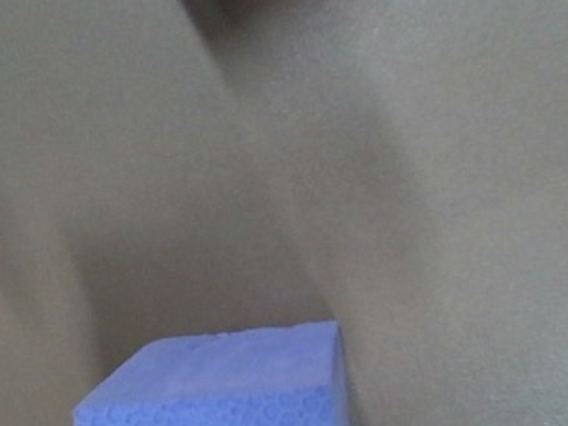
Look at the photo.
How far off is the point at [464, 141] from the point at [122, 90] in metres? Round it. I get 0.10 metres.
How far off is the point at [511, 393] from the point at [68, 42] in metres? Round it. I get 0.16 metres.
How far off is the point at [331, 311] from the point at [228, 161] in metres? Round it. I get 0.05 metres.
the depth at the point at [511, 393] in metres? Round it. The camera is 0.21 metres from the point at [511, 393].
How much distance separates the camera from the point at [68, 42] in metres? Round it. It's 0.21 metres away.
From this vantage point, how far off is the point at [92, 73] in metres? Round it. I'd estimate 0.21 metres.
